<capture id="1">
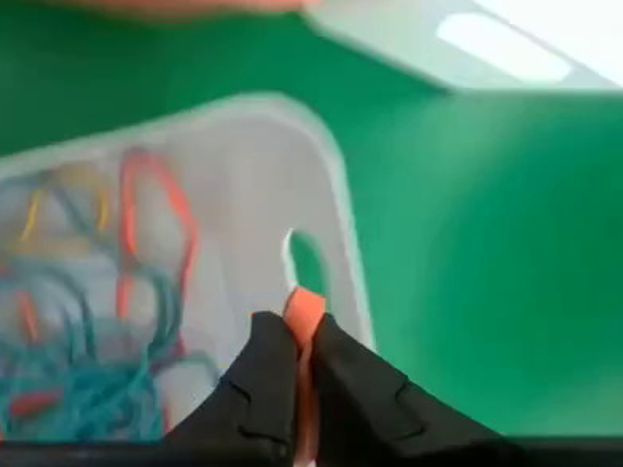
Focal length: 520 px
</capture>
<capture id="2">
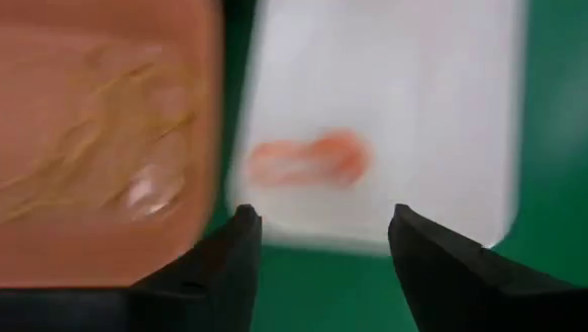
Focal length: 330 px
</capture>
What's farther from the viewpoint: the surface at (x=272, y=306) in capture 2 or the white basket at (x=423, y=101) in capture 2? white basket at (x=423, y=101) in capture 2
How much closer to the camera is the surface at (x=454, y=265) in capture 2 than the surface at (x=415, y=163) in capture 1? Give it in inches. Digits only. 7.4
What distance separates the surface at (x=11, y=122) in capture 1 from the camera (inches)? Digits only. 6.0
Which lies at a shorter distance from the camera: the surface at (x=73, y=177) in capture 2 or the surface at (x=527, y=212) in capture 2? surface at (x=73, y=177) in capture 2
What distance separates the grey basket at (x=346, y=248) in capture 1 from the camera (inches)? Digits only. 9.3
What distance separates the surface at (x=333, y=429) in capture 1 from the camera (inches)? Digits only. 3.0
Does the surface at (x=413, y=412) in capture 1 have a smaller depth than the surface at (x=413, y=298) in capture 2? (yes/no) Yes.
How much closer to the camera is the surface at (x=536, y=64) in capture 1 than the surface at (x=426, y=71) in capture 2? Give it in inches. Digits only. 2.0
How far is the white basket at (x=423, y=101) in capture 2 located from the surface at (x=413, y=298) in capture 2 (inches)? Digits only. 7.7
